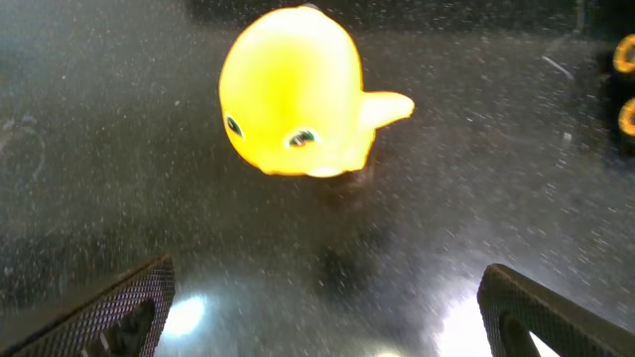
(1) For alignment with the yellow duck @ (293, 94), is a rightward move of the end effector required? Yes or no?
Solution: No
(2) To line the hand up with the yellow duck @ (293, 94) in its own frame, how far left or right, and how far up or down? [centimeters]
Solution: 1.0 cm to the left, then 4.9 cm up
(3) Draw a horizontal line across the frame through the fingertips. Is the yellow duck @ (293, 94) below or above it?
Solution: Above
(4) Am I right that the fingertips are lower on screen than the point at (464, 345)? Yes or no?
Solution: No
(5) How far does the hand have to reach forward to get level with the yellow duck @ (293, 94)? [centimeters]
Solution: 5.3 cm
